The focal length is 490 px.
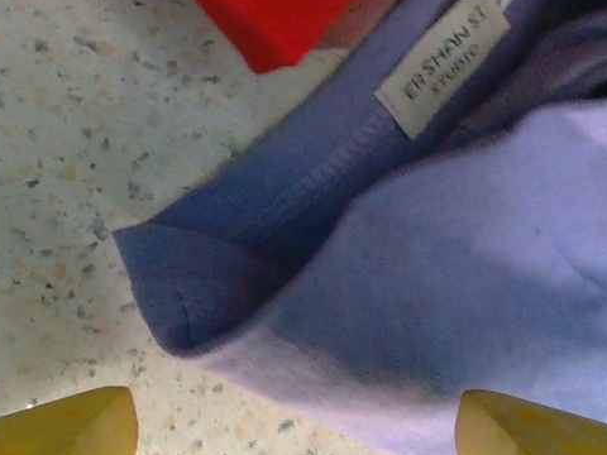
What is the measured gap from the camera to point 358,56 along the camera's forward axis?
0.114 meters

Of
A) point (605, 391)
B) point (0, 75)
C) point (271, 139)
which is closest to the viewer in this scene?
point (0, 75)

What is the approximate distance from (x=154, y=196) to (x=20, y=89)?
31 mm

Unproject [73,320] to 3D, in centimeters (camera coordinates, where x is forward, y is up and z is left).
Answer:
(9.9, -1.9, 4.7)

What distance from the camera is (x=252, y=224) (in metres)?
0.110

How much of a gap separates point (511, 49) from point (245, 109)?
76mm

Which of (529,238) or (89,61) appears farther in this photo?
(529,238)

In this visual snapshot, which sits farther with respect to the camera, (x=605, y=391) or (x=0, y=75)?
(x=605, y=391)

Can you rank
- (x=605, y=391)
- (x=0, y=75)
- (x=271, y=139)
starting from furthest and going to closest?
1. (x=605, y=391)
2. (x=271, y=139)
3. (x=0, y=75)

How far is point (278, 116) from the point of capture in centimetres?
10.9

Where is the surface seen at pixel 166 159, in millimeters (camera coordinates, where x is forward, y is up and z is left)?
(100, 14, 28)

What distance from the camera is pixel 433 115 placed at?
0.127m

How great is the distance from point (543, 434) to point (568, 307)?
7.0 centimetres

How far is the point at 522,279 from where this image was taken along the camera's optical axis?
12.5cm

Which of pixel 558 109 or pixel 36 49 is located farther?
pixel 558 109

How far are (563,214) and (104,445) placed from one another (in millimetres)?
113

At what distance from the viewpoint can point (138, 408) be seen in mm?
109

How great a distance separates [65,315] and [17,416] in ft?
0.085

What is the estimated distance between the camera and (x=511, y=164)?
11.5cm

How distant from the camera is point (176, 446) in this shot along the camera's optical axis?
115 millimetres

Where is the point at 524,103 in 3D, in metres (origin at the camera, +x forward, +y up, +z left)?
(0.121, 0.030, -0.053)

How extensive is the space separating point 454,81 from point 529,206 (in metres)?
0.037

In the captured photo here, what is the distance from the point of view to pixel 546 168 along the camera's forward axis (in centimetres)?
11.7
